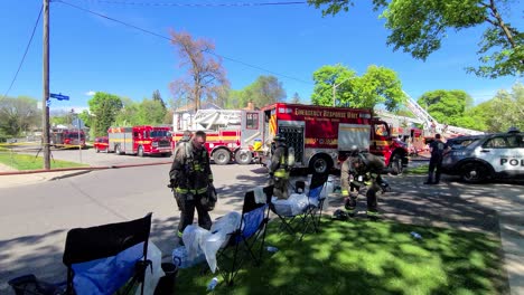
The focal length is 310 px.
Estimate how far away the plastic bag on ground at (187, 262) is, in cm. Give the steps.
Endpoints: (172, 257), (205, 257)
Physical size ≈ 39.1 cm
Size in the image = 205 - 172 = 33 px
Depth = focal length × physical size / size in the image = 310 × 39.1 / 33 = 367.3 cm
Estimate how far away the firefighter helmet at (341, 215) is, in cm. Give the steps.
Endpoints: (332, 216), (349, 216)
Physical size ≈ 33.6 cm
Size in the image = 349 - 332 = 17 px
Depth = focal length × physical size / size in the image = 310 × 33.6 / 17 = 612.7 cm
